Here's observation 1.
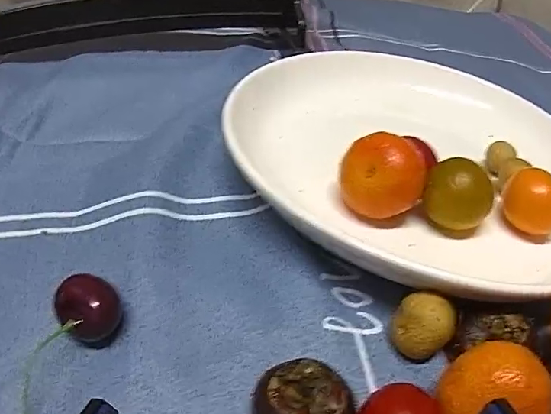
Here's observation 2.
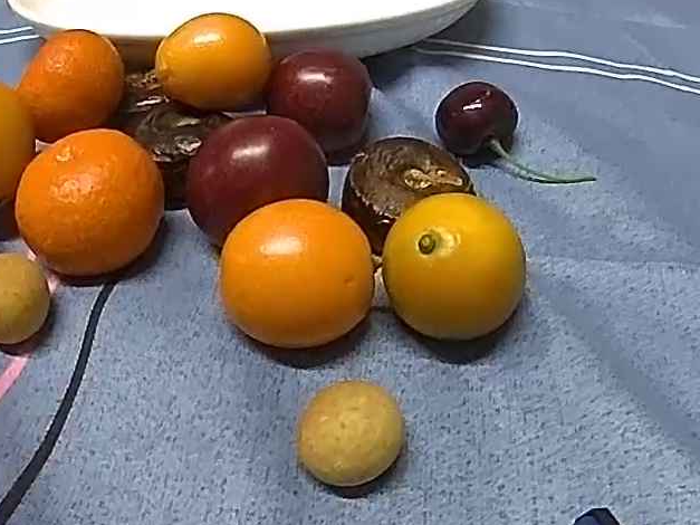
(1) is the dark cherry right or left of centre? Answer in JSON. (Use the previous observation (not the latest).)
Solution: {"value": "left"}
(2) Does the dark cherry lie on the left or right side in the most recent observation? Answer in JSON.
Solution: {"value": "right"}
